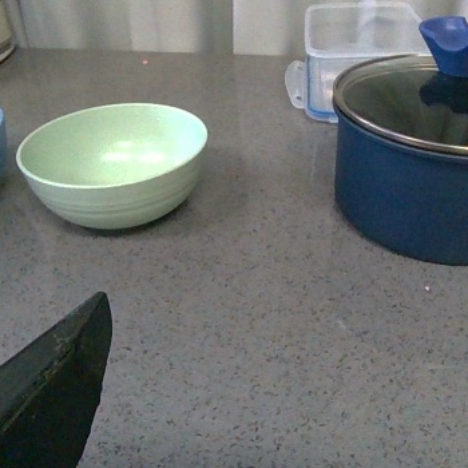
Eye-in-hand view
Prompt: Tell me whether the jaws would still fall short of the green bowl near column 118, row 165 once pushed 220 millimeters along their axis. True or false?
Response: True

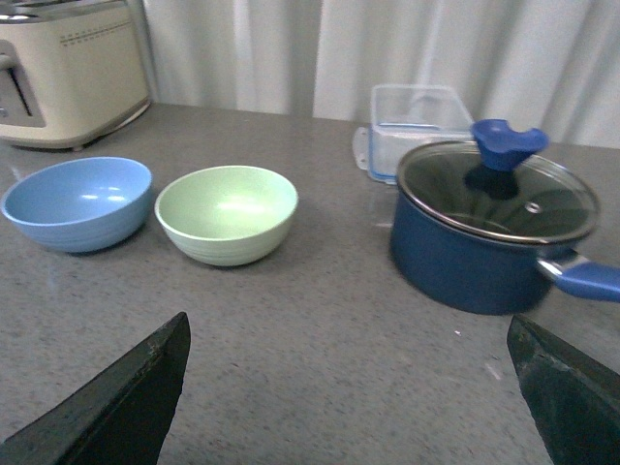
Prompt: Tell me whether the jaws would still fall short of the blue bowl near column 78, row 205 once pushed 200 millimeters along their axis. True or false?
Response: True

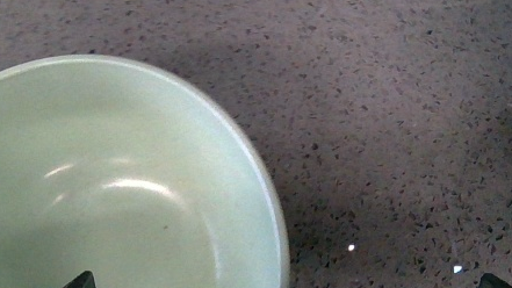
Prompt: Tell me whether the jaws would still fall short of the green bowl near column 66, row 166 once pushed 200 millimeters along their axis. True or false?
Response: False

